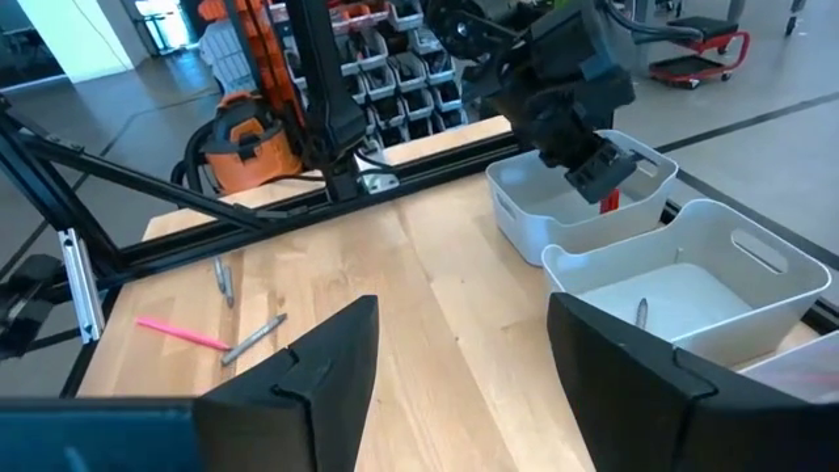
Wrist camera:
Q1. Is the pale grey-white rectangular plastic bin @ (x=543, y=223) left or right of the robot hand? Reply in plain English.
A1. Compared with the jaws, the pale grey-white rectangular plastic bin @ (x=543, y=223) is off to the right.

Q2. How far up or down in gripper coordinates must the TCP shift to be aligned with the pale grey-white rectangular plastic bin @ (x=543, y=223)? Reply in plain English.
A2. For the arm to point straight at the pale grey-white rectangular plastic bin @ (x=543, y=223), its up/down shift in the end effector's frame is 89 millimetres down.

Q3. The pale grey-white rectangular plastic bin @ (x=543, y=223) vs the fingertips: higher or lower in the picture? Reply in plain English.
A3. The pale grey-white rectangular plastic bin @ (x=543, y=223) is higher in the picture.

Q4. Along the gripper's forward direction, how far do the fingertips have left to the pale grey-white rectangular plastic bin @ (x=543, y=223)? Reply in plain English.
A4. Projected onto the approach axis, the distance from the fingertips to the pale grey-white rectangular plastic bin @ (x=543, y=223) comes to 334 millimetres.

